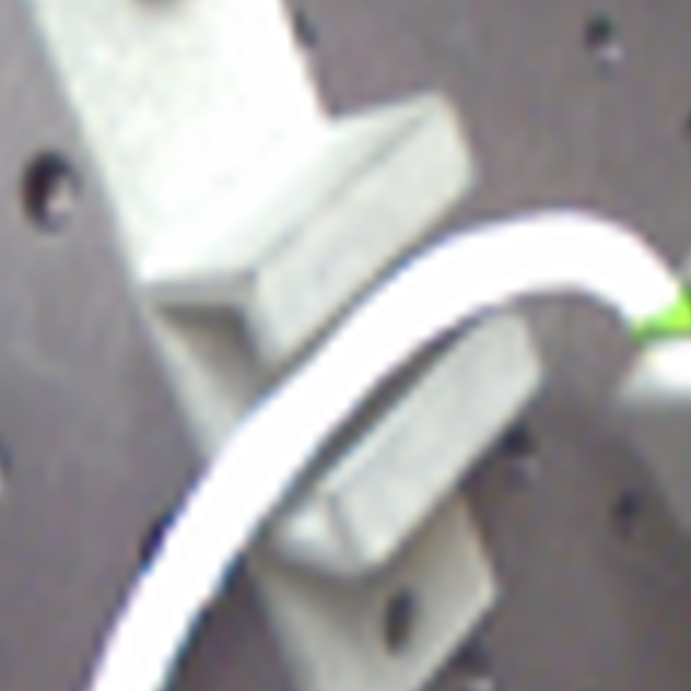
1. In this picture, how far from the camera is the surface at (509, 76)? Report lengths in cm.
17.1 cm.
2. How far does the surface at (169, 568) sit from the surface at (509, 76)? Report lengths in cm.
7.5 cm.
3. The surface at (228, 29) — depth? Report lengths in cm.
14.3 cm.
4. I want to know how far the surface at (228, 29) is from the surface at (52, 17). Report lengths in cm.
2.2 cm.
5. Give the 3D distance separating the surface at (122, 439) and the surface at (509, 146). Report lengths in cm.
6.5 cm.
